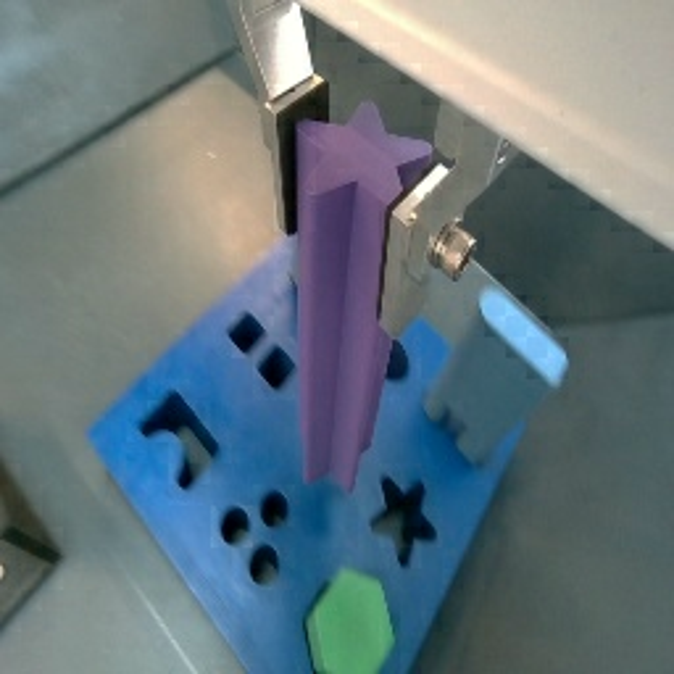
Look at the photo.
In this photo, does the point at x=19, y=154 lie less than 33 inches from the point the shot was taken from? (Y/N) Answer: Y
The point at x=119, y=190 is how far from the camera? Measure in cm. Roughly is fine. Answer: The camera is 42 centimeters from the point at x=119, y=190.
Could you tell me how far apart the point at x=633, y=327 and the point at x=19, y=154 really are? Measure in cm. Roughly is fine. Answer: Around 60 centimeters.
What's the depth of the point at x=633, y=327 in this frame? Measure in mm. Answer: Roughly 365 millimeters.
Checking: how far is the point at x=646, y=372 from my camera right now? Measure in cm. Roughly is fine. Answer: It's about 33 centimeters away.
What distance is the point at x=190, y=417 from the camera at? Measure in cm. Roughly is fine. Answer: 30 centimeters, roughly.
